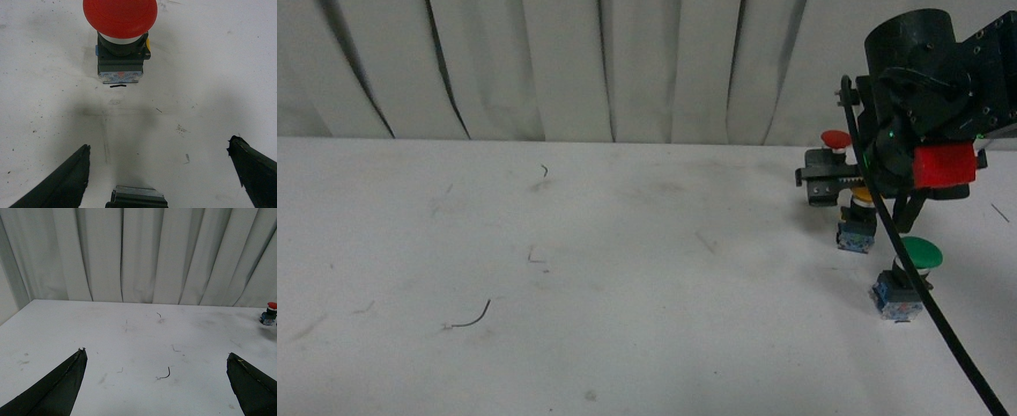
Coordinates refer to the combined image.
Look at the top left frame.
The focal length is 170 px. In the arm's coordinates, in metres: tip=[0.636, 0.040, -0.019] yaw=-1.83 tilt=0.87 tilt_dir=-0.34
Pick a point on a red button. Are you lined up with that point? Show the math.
Red button: at (120, 39)
Going straight down, the gripper lands at: (142, 151)
Error right in the picture ≈ -0.022 m
Error up in the picture ≈ 0.054 m
Picture right, in the arm's axes = (cos(yaw), sin(yaw)) = (cos(-1.83), sin(-1.83)) = (-0.256, -0.967)
Picture up, in the arm's axes = (-sin(yaw), cos(yaw)) = (0.967, -0.256)
Move = error right * picture right + error up * picture up = -0.022 * (-0.256, -0.967) + 0.054 * (0.967, -0.256) = (0.058, 0.007) m
New position = tip + move = (0.636, 0.040) + (0.058, 0.007) = (0.694, 0.047) m
Length of the move = sqrt(0.058^2 + 0.007^2) = 0.058 m
Lined up (within 0.02 m)? 0.058 >= 0.02, so no
